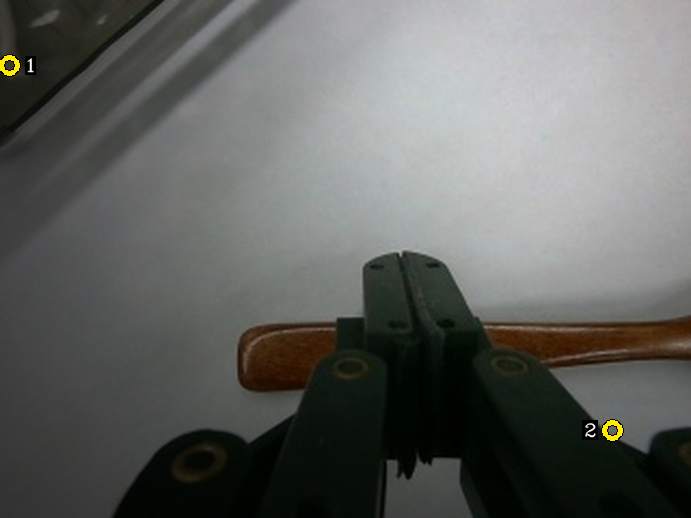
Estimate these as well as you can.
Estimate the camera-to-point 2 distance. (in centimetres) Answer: 11.2 centimetres
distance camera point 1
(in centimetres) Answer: 11.1 centimetres
